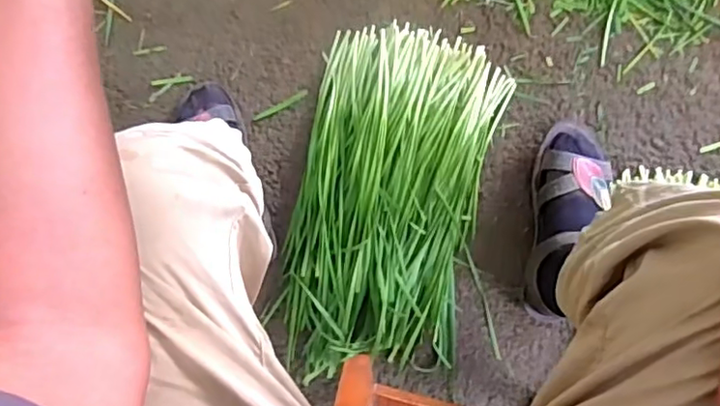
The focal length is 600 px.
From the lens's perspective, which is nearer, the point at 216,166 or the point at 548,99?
the point at 216,166

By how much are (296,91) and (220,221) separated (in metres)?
0.426

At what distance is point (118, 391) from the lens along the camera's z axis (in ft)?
0.882

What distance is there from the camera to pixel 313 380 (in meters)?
0.767

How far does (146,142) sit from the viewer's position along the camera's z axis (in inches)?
14.45

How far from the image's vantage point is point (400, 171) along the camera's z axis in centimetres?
71.8

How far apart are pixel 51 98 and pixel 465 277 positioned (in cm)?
57.9

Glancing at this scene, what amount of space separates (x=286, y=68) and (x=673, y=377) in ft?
1.904

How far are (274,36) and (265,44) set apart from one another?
17mm

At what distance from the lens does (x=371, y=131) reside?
0.714 meters

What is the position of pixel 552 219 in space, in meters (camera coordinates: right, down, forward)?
(0.220, 0.019, 0.688)

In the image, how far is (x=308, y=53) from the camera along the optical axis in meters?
0.766

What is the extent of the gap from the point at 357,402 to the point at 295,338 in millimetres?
194

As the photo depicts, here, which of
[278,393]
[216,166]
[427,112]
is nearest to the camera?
[278,393]

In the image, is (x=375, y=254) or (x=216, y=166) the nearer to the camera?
(x=216, y=166)

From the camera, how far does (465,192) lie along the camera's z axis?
0.747 m

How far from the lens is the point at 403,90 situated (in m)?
0.709

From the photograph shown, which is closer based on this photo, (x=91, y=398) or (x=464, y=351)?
(x=91, y=398)

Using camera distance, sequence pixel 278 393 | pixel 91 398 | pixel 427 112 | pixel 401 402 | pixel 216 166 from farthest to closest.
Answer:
1. pixel 427 112
2. pixel 401 402
3. pixel 216 166
4. pixel 278 393
5. pixel 91 398

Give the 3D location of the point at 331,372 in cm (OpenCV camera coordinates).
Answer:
(-3.6, 21.0, 74.6)

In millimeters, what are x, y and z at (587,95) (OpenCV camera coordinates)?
(283, -134, 749)

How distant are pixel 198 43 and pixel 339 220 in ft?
0.969

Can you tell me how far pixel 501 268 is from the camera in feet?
2.484
